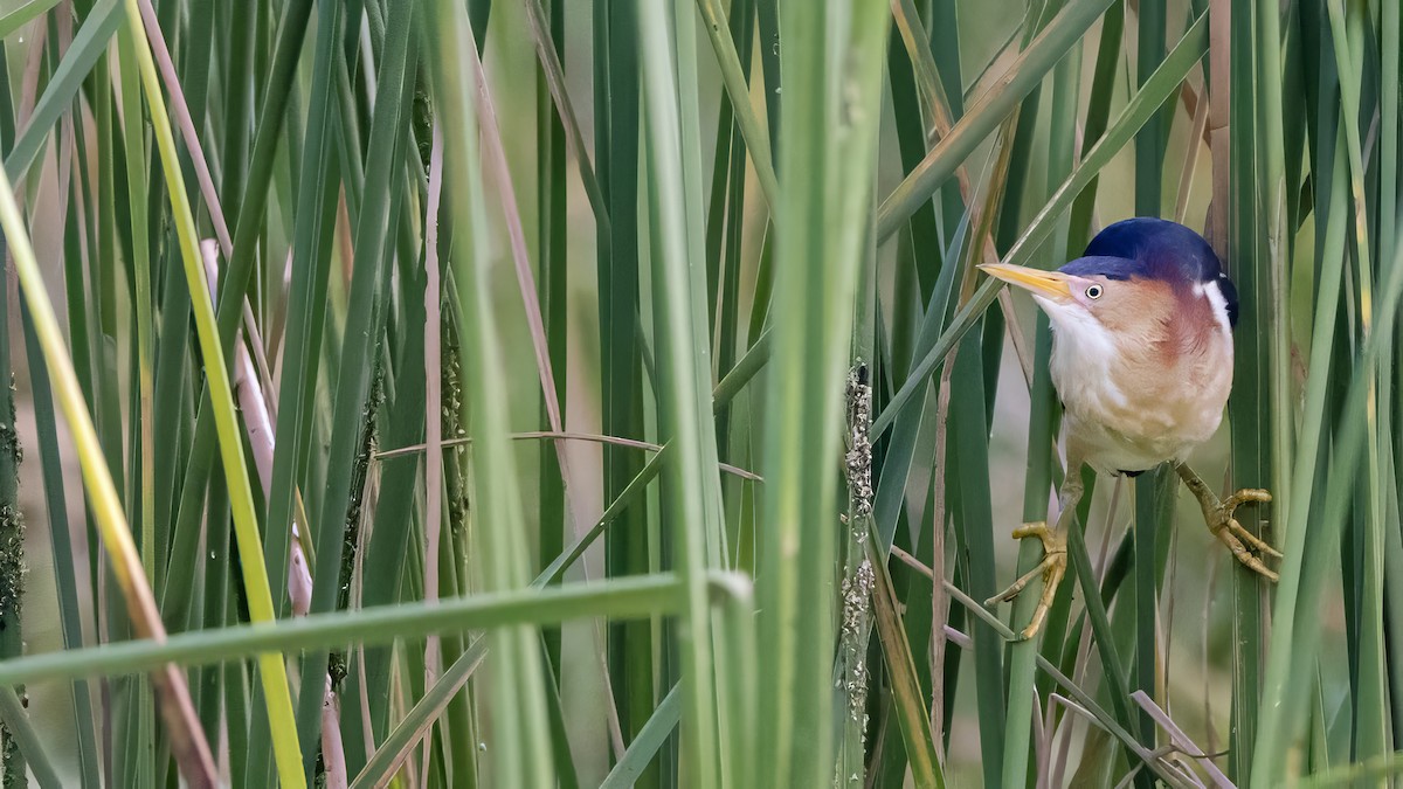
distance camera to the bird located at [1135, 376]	73 cm.
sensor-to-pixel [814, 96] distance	42 cm.
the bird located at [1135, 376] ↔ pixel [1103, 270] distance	5 cm.
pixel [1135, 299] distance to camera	73 cm.
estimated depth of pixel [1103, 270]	73 cm.
